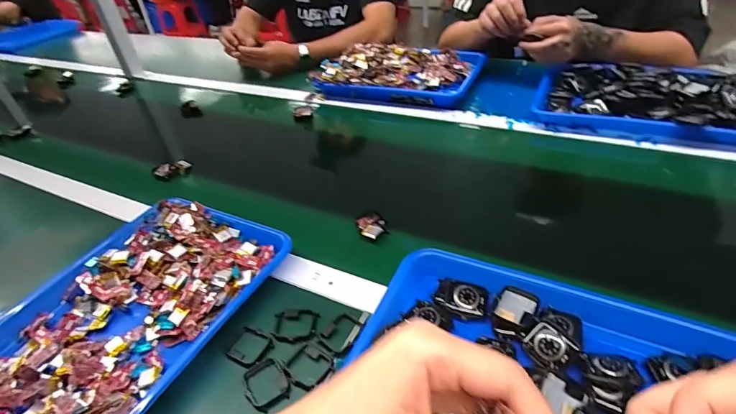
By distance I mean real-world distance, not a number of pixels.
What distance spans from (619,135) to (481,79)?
294mm

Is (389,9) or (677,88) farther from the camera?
(389,9)

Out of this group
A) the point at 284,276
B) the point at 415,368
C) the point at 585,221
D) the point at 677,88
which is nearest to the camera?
the point at 415,368

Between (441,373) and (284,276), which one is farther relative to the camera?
(284,276)

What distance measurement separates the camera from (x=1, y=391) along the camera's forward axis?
426 millimetres

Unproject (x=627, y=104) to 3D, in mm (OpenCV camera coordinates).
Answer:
(440, -174, 717)

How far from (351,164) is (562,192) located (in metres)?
0.881

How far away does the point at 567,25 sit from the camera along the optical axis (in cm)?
76.9

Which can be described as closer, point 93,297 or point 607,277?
point 93,297

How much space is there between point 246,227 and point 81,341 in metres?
0.218

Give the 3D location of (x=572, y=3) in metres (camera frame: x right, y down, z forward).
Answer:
(0.454, -0.452, 0.938)

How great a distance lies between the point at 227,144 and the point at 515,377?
5.581 ft

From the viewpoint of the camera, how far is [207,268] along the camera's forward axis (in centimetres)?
50.1

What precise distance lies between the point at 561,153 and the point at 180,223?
833 millimetres

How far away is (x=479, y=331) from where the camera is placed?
0.396 m

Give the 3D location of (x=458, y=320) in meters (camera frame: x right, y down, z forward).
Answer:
(0.086, 0.109, 0.404)

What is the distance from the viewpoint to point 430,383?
6.56 inches

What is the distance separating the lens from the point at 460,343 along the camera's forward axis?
0.172 m

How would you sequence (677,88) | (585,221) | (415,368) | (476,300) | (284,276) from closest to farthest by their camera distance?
(415,368) < (476,300) < (284,276) < (677,88) < (585,221)

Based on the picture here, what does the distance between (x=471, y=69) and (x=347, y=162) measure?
0.914 m

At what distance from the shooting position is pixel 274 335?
0.442 metres

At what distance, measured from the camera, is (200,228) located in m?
0.555

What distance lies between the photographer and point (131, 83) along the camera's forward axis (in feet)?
4.448
